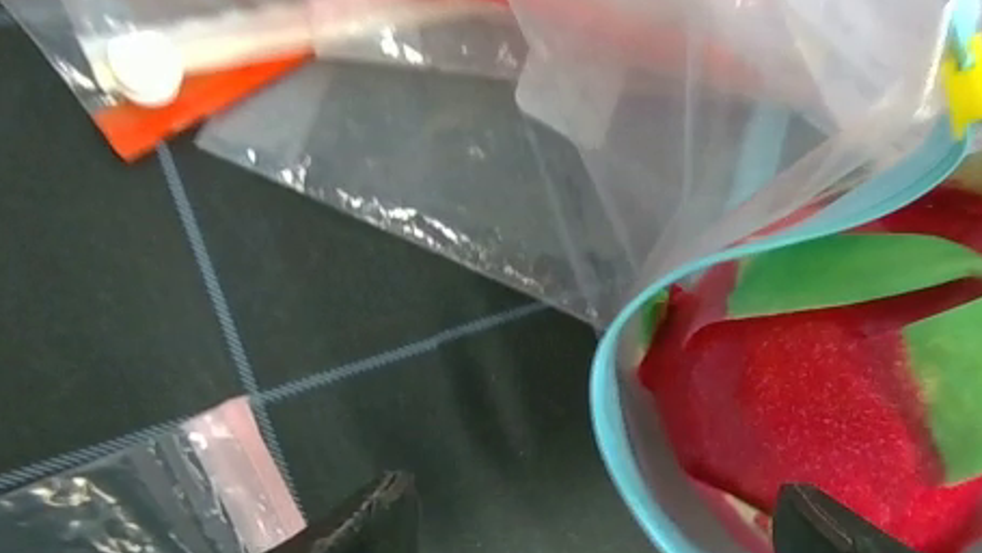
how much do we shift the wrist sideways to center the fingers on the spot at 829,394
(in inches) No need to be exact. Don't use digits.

two inches right

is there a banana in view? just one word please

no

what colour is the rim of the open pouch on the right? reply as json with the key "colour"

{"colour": "light blue"}

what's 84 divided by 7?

it's 12

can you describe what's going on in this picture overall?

a dark cloth with pale crossing lines is covered with some clear plastic bags and packets. on the right there's an open container or pouch with red and green material inside, and one of the bags at the top has something flat and orange in or behind it. two dark gripper tips poke in at the bottom edge.

